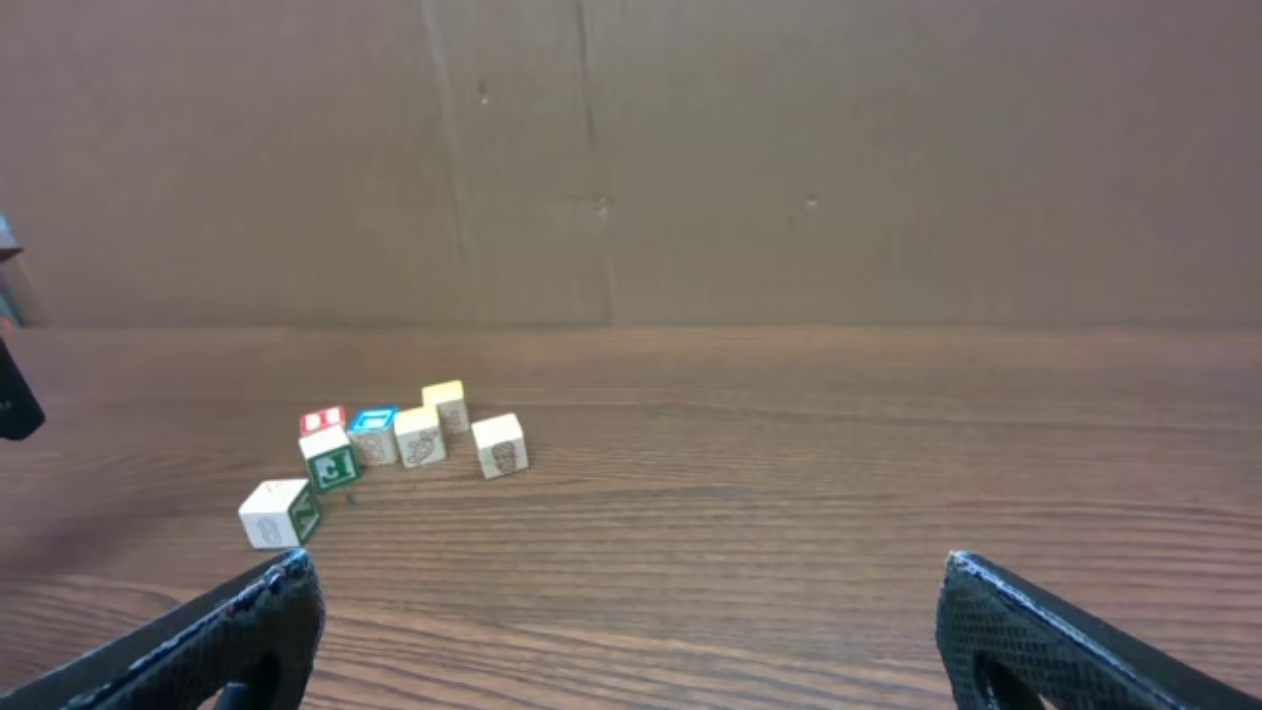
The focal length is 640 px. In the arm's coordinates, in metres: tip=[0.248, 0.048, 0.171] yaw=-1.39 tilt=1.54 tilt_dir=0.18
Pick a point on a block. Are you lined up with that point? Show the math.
Block: pixel (279, 511)
Spot straight below the gripper: below the picture
Error right in the picture: about -0.223 m
Error up in the picture: about 0.227 m
Picture right, in the arm's axes = (cos(yaw), sin(yaw)) = (cos(-1.39), sin(-1.39)) = (0.180, -0.984)
Picture up, in the arm's axes = (-sin(yaw), cos(yaw)) = (0.984, 0.180)
Move = error right * picture right + error up * picture up = -0.223 * (0.180, -0.984) + 0.227 * (0.984, 0.180) = (0.183, 0.260) m
New position = tip + move = (0.248, 0.048) + (0.183, 0.260) = (0.431, 0.308) m
Distance to move = sqrt(0.183^2 + 0.260^2) = 0.318 m
Lined up (within 0.02 m)? 0.318 >= 0.02, so no
